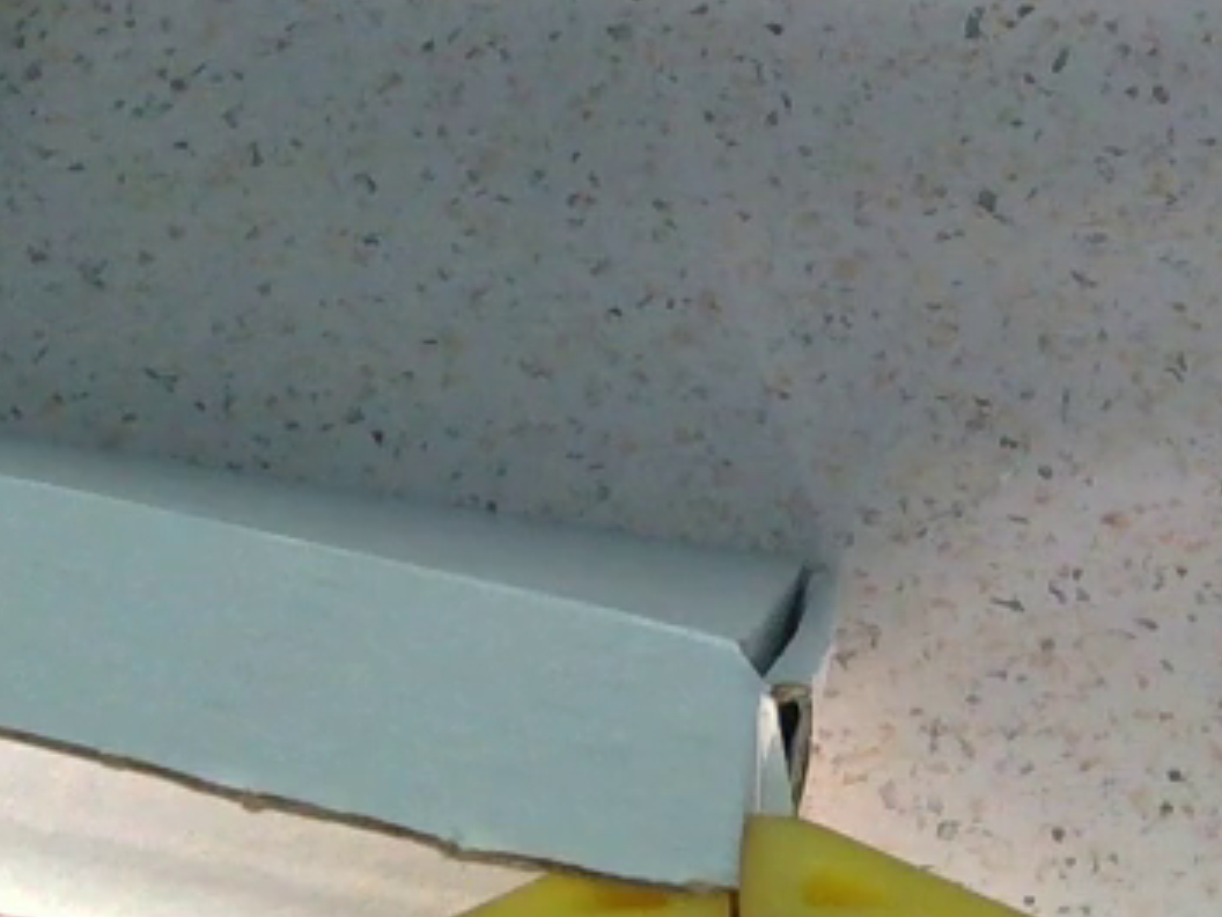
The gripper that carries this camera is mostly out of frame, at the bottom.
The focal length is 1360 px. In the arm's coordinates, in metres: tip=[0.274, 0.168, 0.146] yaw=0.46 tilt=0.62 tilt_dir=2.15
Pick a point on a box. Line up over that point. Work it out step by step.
Box: pixel (196, 640)
Where the gripper would land: (809, 728)
Offset right in the picture ≈ -0.040 m
Offset up in the picture ≈ 0.019 m
Picture right, in the arm's axes = (cos(yaw), sin(yaw)) = (cos(0.46), sin(0.46)) = (0.896, 0.444)
Picture up, in the arm's axes = (-sin(yaw), cos(yaw)) = (-0.444, 0.896)
Move = offset right × picture right + offset up × picture up = -0.040 × (0.896, 0.444) + 0.019 × (-0.444, 0.896) = (-0.044, -0.001) m
Goal = tip + move = (0.274, 0.168) + (-0.044, -0.001) = (0.230, 0.167) m
Distance to move = √((-0.044)² + (-0.001)²) = 0.044 m
Lined up before moving (within 0.02 m)? 0.044 ≥ 0.02, so no
